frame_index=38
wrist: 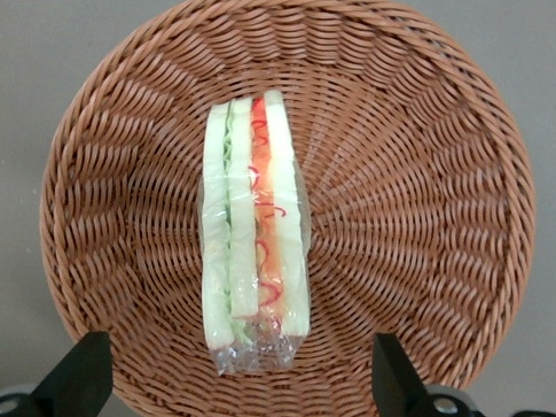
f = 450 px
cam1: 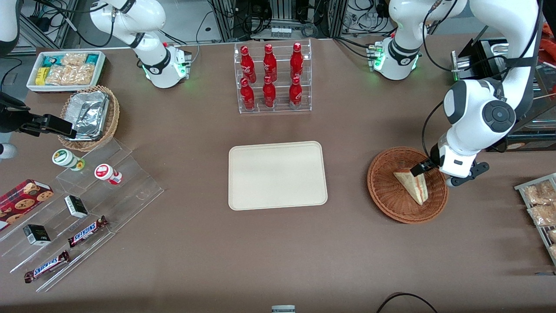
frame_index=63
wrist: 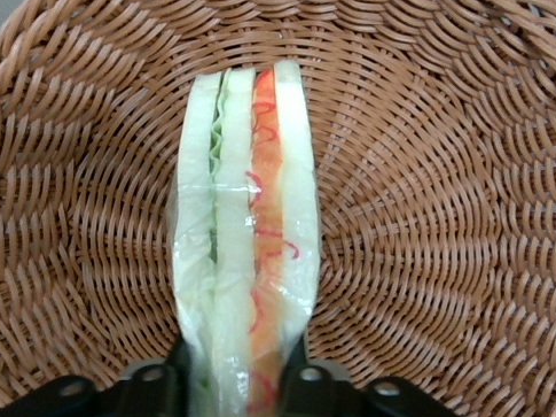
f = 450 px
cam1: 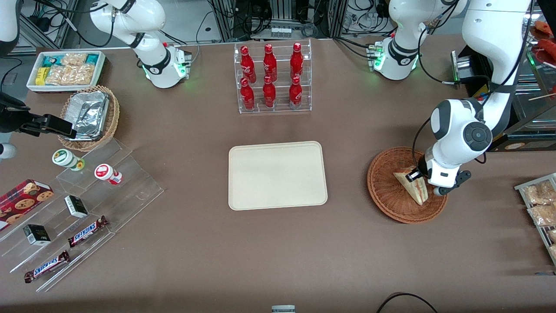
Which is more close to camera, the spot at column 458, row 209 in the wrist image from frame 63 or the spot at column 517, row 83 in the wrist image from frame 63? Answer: The spot at column 517, row 83 in the wrist image from frame 63 is nearer the lens.
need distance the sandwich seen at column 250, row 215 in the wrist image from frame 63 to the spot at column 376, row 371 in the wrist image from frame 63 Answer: ~14.4 cm
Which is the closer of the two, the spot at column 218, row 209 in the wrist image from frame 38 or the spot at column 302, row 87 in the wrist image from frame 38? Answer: The closer one is the spot at column 218, row 209 in the wrist image from frame 38.
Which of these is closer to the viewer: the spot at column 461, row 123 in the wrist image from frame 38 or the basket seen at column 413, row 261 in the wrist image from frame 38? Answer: Should be the spot at column 461, row 123 in the wrist image from frame 38.
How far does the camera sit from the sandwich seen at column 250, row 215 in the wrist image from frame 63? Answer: About 14.4 cm.
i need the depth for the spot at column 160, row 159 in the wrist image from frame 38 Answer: Roughly 29.5 cm from the viewpoint.
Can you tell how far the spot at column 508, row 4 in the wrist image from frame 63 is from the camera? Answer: Depth: 15.7 cm.
